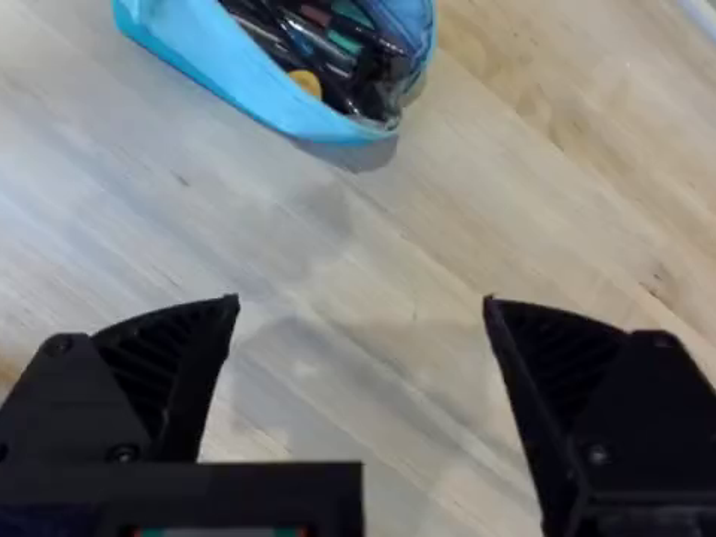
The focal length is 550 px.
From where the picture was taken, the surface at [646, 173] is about 45.6 centimetres away.
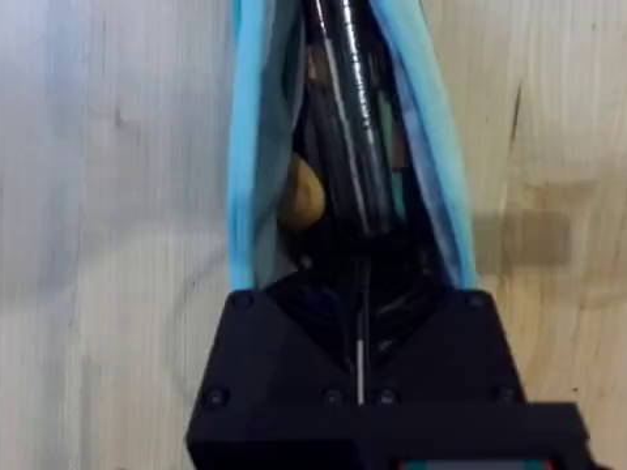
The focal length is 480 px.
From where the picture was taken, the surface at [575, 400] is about 25.7 centimetres away.
